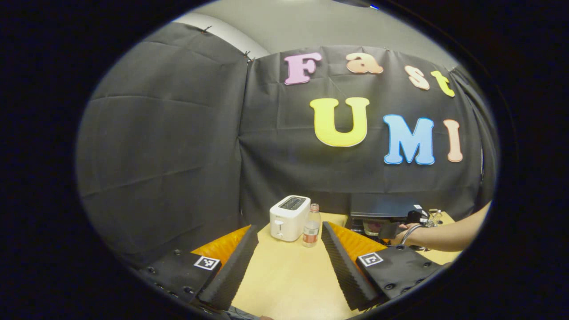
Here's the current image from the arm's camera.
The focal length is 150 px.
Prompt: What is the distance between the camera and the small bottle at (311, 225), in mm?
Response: The small bottle at (311, 225) sits about 491mm away.

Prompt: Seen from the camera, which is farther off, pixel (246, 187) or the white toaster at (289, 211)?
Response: Pixel (246, 187) is farther.

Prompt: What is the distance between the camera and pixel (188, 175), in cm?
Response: Approximately 58.8cm.

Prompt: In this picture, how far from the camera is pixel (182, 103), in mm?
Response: Roughly 518mm from the viewpoint.

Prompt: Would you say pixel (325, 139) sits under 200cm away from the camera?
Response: yep

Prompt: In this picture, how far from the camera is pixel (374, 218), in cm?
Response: Around 39.7cm.

